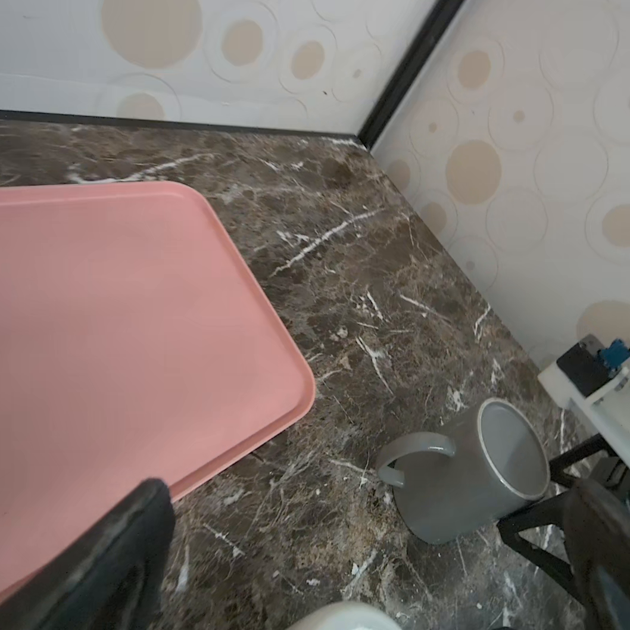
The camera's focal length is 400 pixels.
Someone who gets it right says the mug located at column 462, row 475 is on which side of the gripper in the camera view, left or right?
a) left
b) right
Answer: b) right
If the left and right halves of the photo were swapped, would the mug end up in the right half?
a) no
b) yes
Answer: a) no
